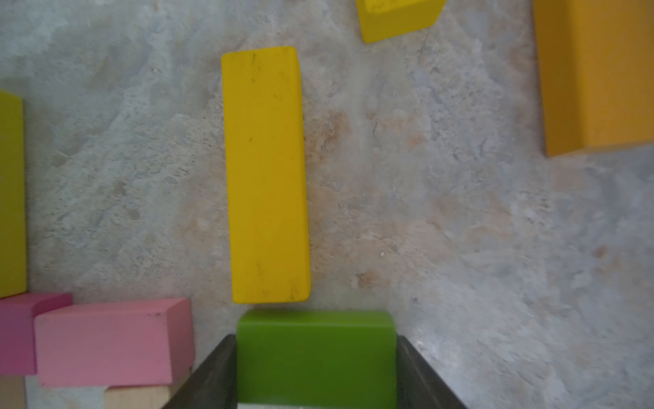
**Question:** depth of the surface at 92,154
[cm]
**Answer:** 9.8 centimetres

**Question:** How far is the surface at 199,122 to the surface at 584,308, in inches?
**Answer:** 6.5 inches

